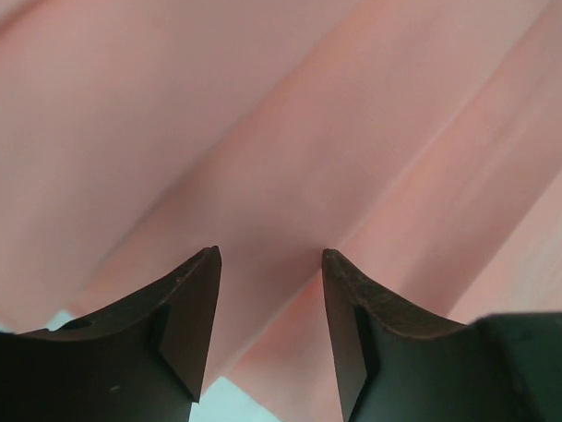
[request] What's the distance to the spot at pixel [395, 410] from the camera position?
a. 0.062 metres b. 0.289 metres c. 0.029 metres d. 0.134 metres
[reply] a.
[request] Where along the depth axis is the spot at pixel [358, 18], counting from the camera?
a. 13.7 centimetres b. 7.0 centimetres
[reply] a.
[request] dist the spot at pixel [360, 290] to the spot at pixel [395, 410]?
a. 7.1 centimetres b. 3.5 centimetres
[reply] b.
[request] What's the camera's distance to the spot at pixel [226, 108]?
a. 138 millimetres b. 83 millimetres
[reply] a.
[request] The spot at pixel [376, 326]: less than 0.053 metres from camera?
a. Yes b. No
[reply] b.
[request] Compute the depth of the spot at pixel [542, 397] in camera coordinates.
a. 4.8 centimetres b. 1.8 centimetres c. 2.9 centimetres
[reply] c.
